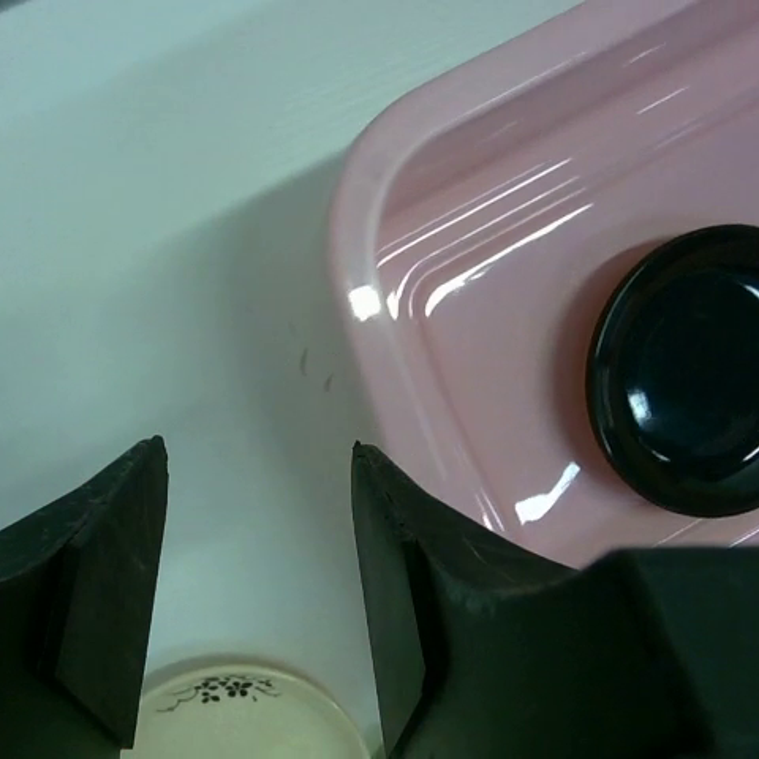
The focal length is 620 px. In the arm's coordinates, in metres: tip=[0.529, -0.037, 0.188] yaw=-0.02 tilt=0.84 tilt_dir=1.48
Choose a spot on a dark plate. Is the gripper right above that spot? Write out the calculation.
Dark plate: at (690, 348)
Where the gripper would land: (253, 406)
Offset right in the picture ≈ 0.227 m
Offset up in the picture ≈ 0.027 m
Picture right, in the arm's axes = (cos(yaw), sin(yaw)) = (cos(-0.02), sin(-0.02)) = (1.000, -0.020)
Picture up, in the arm's axes = (-sin(yaw), cos(yaw)) = (0.020, 1.000)
Move = offset right × picture right + offset up × picture up = 0.227 × (1.000, -0.020) + 0.027 × (0.020, 1.000) = (0.228, 0.022) m
Target = tip + move = (0.529, -0.037) + (0.228, 0.022) = (0.757, -0.015) m
Distance to move = √(0.228² + 0.022²) = 0.229 m
Lined up (within 0.02 m)? 0.229 ≥ 0.02, so no
